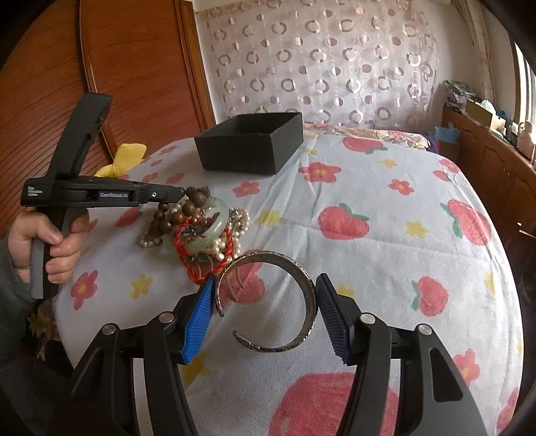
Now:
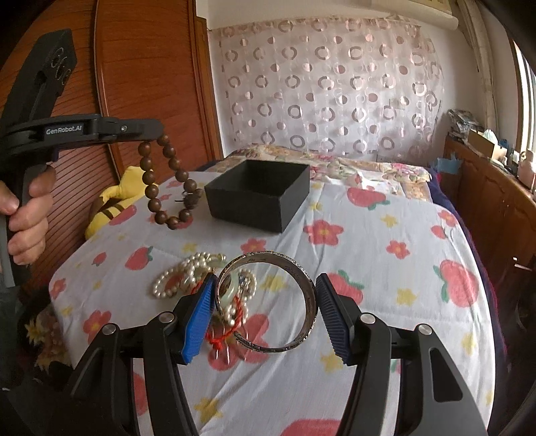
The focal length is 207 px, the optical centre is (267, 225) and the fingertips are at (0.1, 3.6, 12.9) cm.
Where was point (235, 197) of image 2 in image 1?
[225, 141]
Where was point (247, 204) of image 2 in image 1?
[238, 147]
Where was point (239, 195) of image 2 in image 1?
[229, 139]
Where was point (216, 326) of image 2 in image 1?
[203, 264]
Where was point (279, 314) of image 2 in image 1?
[275, 247]
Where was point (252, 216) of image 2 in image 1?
[244, 159]
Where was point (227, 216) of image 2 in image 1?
[218, 166]
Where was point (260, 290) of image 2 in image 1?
[254, 226]
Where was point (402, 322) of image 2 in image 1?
[416, 254]
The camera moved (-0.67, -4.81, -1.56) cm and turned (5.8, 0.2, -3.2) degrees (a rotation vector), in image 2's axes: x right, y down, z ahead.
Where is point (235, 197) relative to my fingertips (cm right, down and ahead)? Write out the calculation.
Match in image 1: (225, 141)
Lens distortion: too large to triangulate
Depth by eye ≈ 27.5 cm
Right of the camera ≈ -4.3 cm
Down from the camera ≈ -3.9 cm
Offset = (right, down, depth) - fingertips = (-4.3, -3.9, 27.5) - (0.1, 3.6, 12.9) = (-4.4, -7.5, 14.6) cm
Between the fingers? no
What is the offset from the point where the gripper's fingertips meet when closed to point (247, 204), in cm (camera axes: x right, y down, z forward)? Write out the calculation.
Match in image 1: (238, 147)
Lens distortion: too large to triangulate
Depth by eye ≈ 27.4 cm
Right of the camera = (x - centre x) · depth / focal length = (247 - 267) · 27.4 / 207 = -2.6 cm
Down from the camera = (y - centre y) · depth / focal length = (204 - 225) · 27.4 / 207 = -2.8 cm
Offset = (right, down, depth) - fingertips = (-2.6, -2.8, 27.4) - (0.1, 3.6, 12.9) = (-2.7, -6.4, 14.5) cm
Between the fingers? no
